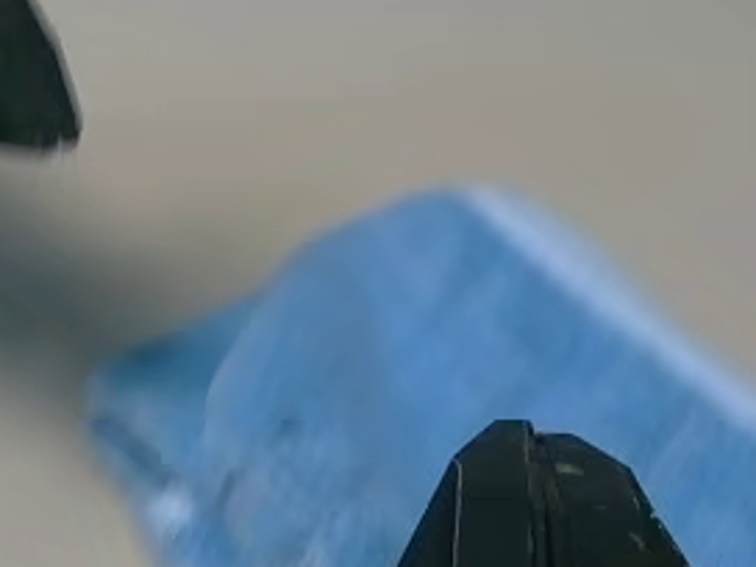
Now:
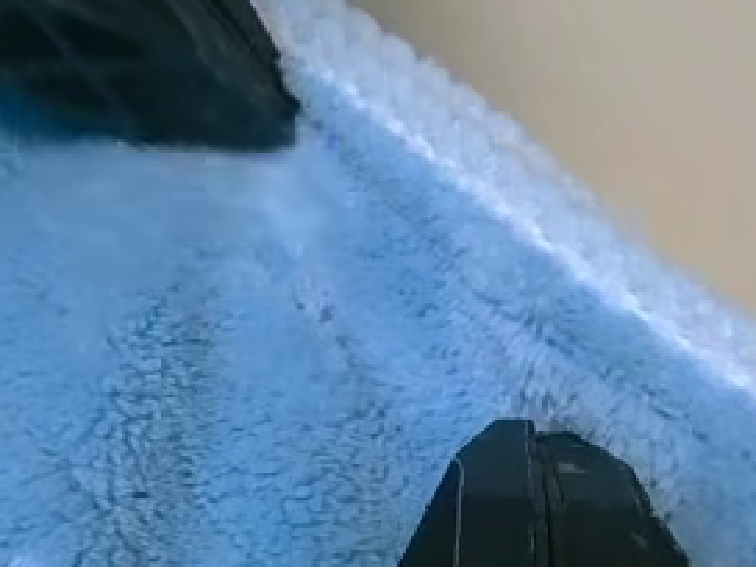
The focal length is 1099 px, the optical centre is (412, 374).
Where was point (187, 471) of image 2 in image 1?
hidden
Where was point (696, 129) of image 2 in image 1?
out of view
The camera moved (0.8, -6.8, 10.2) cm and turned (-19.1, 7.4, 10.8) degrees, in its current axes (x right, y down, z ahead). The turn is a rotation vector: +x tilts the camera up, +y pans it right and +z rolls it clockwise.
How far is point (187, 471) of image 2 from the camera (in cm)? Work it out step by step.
In image 1: hidden, so can't triangulate
Estimated depth ≈ 12.9 cm
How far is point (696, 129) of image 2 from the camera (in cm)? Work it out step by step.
In image 1: out of view, so can't triangulate
Estimated depth ≈ 18.8 cm
